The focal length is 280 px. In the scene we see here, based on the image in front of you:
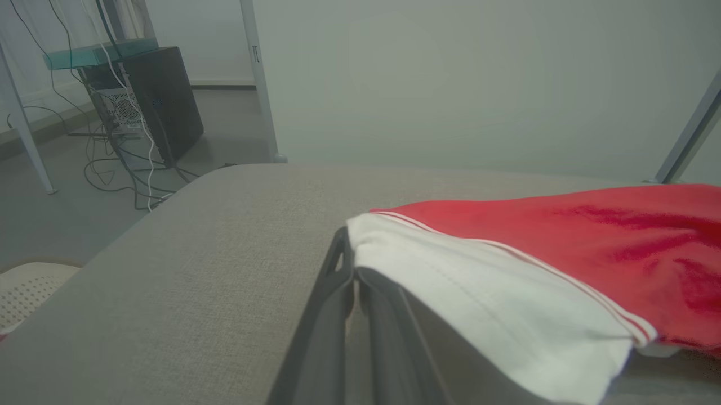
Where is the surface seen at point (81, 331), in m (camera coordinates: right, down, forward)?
(-0.217, 0.093, 0.205)

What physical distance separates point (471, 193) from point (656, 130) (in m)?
0.608

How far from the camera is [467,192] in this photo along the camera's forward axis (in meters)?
0.336

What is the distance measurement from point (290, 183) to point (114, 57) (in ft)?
3.522

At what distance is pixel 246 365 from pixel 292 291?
60 millimetres

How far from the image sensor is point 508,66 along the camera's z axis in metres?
0.563

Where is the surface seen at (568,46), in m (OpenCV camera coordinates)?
(0.414, -0.331, 0.525)

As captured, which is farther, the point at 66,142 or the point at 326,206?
the point at 66,142

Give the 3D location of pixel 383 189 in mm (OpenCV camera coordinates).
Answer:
(31, -30, 346)

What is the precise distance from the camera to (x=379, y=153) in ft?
2.376

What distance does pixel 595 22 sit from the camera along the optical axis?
49.4 cm

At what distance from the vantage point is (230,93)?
2.526 m

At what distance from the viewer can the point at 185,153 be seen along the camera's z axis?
143.1 centimetres

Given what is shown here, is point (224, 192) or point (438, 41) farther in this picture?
point (438, 41)

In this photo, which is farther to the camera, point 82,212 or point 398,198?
point 82,212

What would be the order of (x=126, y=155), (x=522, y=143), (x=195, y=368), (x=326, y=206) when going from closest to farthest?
(x=195, y=368), (x=326, y=206), (x=522, y=143), (x=126, y=155)

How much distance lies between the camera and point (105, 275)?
0.259 metres

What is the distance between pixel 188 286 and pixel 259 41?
23.28 inches

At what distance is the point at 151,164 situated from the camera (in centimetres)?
122.0

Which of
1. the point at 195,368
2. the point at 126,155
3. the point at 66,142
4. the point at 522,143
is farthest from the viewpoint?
the point at 66,142

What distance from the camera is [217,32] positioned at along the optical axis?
247.8cm

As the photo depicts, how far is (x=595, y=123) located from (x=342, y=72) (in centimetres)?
57.8

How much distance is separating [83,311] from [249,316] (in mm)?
153
